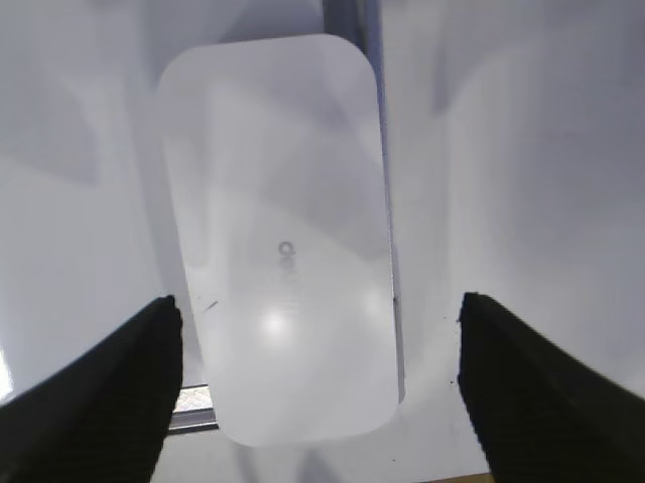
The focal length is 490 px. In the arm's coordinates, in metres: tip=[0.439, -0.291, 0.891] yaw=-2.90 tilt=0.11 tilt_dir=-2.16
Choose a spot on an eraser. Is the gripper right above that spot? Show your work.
Eraser: at (281, 235)
Going straight down, the gripper lands at: (308, 268)
Gap right in the image ≈ -0.008 m
Gap up in the image ≈ 0.010 m
Image right, in the arm's axes = (cos(yaw), sin(yaw)) = (cos(-2.90), sin(-2.90)) = (-0.971, -0.239)
Image up, in the arm's axes = (-sin(yaw), cos(yaw)) = (0.239, -0.971)
Move = gap right × image right + gap up × image up = -0.008 × (-0.971, -0.239) + 0.010 × (0.239, -0.971) = (0.010, -0.008) m
New position = tip + move = (0.439, -0.291) + (0.010, -0.008) = (0.449, -0.299) m
Distance to move = √(0.010² + (-0.008)²) = 0.013 m
Lined up (within 0.02 m)? 0.013 < 0.02, so yes
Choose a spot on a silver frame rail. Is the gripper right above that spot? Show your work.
Silver frame rail: at (348, 18)
Going straight down, the gripper lands at: (308, 268)
Gap right in the image ≈ 0.017 m
Gap up in the image ≈ 0.073 m
Image right, in the arm's axes = (cos(yaw), sin(yaw)) = (cos(-2.90), sin(-2.90)) = (-0.971, -0.239)
Image up, in the arm's axes = (-sin(yaw), cos(yaw)) = (0.239, -0.971)
Move = gap right × image right + gap up × image up = 0.017 × (-0.971, -0.239) + 0.073 × (0.239, -0.971) = (0.001, -0.075) m
New position = tip + move = (0.439, -0.291) + (0.001, -0.075) = (0.440, -0.366) m
Distance to move = √(0.001² + (-0.075)²) = 0.075 m
Lined up (within 0.02 m)? 0.075 ≥ 0.02, so no
